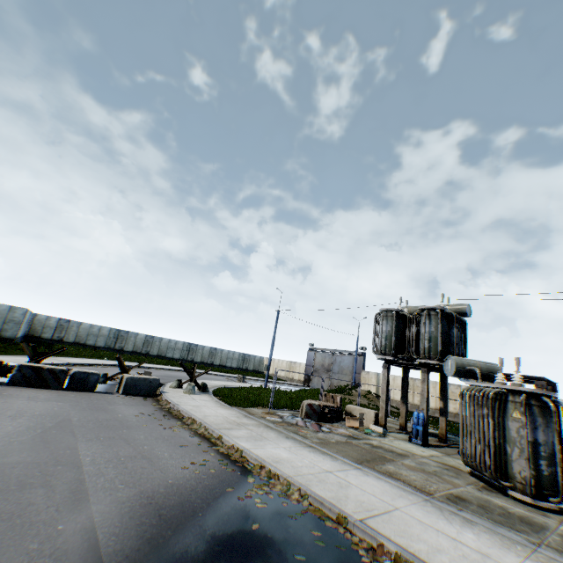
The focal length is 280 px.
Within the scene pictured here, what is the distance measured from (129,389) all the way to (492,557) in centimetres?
1407

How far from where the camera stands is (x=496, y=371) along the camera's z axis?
10.7 metres

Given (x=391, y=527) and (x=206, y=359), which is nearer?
(x=391, y=527)

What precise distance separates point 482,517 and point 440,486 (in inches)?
62.7

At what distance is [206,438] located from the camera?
8.91 meters

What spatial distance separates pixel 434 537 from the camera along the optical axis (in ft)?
16.0

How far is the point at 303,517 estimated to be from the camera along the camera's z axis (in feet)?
17.0

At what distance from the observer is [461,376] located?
427 inches

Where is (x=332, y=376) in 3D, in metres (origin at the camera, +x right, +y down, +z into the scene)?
(7.74, 14.35, 42.31)

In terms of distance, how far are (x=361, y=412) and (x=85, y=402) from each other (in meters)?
13.3

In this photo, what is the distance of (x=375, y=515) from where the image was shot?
5.30m

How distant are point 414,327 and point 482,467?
7.35 meters

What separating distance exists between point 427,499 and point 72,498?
7.25 m

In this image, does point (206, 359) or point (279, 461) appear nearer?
point (279, 461)

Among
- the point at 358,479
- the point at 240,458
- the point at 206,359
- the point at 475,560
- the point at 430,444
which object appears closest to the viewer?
the point at 475,560

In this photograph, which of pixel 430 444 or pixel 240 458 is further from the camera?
pixel 430 444

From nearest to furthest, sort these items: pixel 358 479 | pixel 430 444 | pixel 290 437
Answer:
pixel 358 479 → pixel 290 437 → pixel 430 444

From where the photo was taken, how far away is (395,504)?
5980mm

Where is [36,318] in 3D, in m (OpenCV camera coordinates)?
(-31.09, 4.74, 35.72)

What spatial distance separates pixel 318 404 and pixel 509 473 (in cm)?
796

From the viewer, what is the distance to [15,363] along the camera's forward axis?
15578 mm

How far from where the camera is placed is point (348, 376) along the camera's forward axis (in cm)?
4028

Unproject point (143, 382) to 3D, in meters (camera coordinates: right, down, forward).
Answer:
(-6.92, 5.07, 14.16)
